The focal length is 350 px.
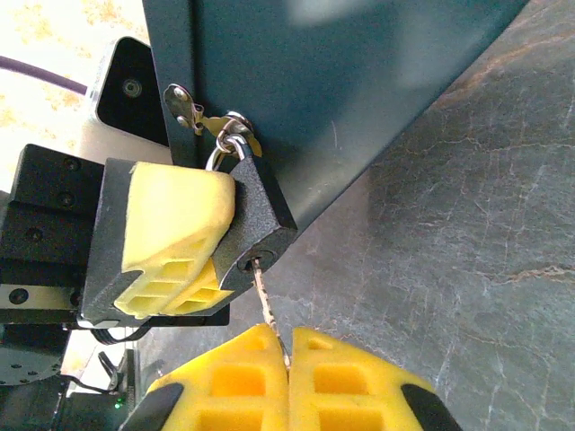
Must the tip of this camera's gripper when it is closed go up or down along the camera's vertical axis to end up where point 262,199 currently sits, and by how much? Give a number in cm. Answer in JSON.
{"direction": "up", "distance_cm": 3.9}

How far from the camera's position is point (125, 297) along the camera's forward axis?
0.374 feet

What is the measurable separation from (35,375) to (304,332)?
9.35 inches

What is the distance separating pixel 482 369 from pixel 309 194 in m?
0.093

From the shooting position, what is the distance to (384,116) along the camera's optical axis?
0.281ft

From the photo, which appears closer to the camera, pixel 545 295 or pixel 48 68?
pixel 545 295

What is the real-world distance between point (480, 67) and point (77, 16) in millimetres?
574

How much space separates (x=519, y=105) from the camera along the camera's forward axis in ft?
0.514

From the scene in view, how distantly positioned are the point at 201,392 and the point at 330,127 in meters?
0.073

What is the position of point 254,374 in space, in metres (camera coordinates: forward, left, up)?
(0.072, 0.007, -0.033)

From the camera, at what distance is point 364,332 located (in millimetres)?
182

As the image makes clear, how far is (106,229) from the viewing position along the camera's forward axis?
0.116 m

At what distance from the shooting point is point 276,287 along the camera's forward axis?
263mm

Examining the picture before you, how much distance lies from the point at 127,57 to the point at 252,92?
8.5 centimetres

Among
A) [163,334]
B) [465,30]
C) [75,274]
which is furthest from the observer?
[163,334]

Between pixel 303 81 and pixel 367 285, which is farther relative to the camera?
pixel 367 285

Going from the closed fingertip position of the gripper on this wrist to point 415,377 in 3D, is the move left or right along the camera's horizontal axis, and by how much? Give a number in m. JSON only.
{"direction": "right", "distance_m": 0.023}

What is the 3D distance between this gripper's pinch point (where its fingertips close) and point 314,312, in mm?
130

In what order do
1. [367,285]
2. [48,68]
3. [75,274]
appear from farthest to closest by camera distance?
[48,68], [367,285], [75,274]

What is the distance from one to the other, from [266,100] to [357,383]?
3.15 inches

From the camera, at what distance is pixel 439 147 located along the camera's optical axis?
18.5 centimetres

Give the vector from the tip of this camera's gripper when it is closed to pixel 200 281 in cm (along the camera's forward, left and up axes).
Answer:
(2.6, 3.1, 1.2)

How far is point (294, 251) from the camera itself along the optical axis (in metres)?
0.261

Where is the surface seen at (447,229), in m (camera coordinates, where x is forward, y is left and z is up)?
(0.164, -0.073, -0.008)

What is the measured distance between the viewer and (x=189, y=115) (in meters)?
0.123

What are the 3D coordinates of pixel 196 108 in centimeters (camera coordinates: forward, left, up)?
(12.3, 3.3, 3.7)

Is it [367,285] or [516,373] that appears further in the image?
[367,285]
